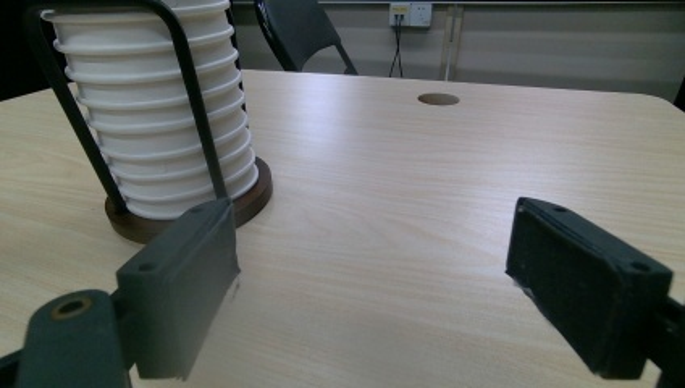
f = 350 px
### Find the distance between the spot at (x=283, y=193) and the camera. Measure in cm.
24.9

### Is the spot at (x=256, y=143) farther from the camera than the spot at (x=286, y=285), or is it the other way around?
spot at (x=256, y=143)

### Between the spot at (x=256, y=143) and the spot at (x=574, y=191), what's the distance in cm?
25.7

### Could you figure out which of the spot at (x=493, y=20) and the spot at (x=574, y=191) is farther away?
spot at (x=493, y=20)

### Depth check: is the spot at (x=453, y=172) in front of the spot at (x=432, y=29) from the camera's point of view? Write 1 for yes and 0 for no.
1

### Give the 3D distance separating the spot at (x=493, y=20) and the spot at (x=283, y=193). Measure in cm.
144.9

